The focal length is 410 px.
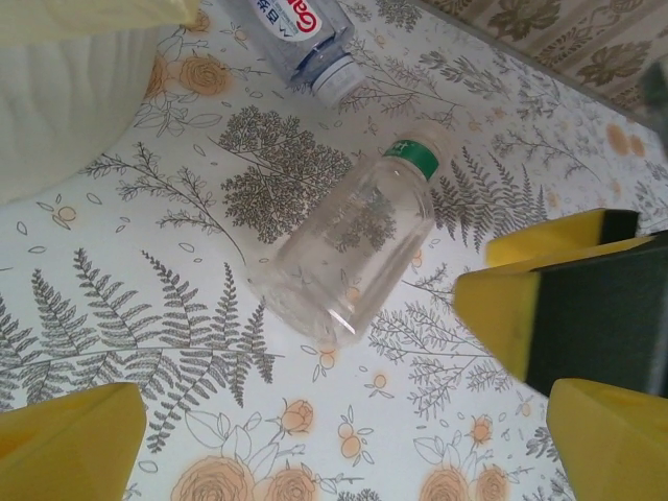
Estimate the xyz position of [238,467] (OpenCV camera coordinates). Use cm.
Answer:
(-5.1, 11.2, 21.0)

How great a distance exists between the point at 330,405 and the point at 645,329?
17.4cm

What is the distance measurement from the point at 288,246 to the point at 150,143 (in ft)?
0.34

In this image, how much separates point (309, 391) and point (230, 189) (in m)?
0.13

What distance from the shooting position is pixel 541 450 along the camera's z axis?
30.5 cm

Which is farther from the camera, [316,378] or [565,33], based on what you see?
[565,33]

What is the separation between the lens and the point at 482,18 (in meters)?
0.41

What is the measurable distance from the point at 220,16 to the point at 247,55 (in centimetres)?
3.1

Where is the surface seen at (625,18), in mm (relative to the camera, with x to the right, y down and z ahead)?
(287, -232, 402)

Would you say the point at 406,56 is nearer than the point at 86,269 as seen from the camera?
No

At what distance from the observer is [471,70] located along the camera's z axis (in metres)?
0.37

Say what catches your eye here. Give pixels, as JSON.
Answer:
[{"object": "bin", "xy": [63, 94]}]

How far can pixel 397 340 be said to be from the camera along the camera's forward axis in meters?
0.27

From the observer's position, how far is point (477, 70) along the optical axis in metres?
0.38

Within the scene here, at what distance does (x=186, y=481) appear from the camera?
0.649ft

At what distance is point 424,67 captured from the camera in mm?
345

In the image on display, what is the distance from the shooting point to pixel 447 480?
0.26 m

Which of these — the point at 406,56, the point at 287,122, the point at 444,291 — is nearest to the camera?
the point at 287,122
